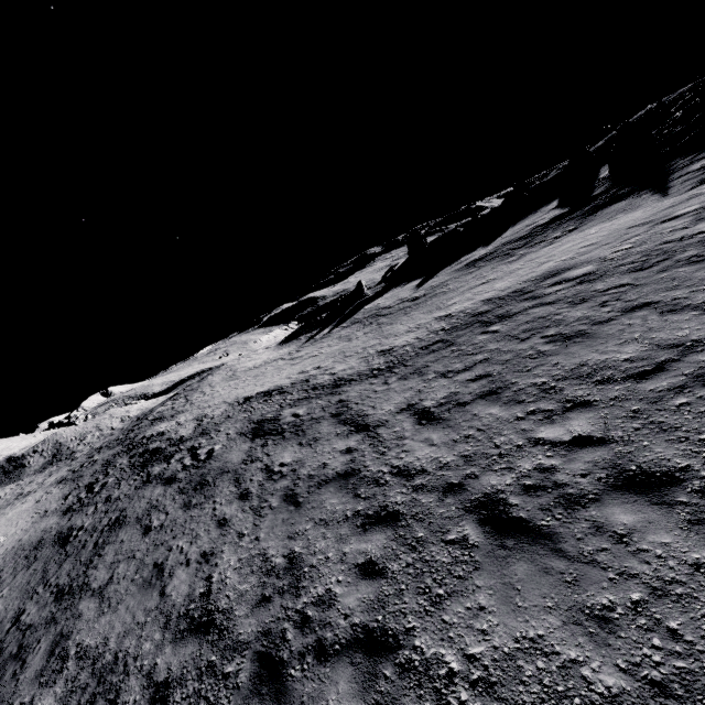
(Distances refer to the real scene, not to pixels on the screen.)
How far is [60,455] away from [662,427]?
160 feet

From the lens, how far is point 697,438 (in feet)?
15.7

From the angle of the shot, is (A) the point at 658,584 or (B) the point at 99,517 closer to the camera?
(A) the point at 658,584

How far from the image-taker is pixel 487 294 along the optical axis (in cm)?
1780

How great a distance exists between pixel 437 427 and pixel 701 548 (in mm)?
5111

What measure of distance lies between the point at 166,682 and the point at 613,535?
295 inches

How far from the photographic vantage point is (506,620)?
4109 millimetres

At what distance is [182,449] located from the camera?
18.0 meters

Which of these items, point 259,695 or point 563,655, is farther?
point 259,695

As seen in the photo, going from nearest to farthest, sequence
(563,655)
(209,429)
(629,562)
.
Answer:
(563,655), (629,562), (209,429)

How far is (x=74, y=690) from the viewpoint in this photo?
23.4 ft

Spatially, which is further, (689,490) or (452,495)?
(452,495)

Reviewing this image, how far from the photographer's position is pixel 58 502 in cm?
1922

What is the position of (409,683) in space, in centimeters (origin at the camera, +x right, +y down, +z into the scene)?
(66, 384, 409)

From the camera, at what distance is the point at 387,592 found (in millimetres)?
5316

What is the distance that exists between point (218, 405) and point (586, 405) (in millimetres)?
21977

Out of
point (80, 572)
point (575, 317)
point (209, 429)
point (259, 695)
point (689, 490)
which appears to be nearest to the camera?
point (689, 490)

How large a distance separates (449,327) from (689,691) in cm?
1358

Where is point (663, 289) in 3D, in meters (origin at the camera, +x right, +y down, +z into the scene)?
(7.75, -1.58, 8.78)

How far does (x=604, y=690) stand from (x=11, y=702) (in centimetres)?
1162

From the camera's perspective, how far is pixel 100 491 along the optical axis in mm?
17766

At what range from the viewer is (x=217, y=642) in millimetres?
6273

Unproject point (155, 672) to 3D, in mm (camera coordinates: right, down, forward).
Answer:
(-3578, 5823, 6414)
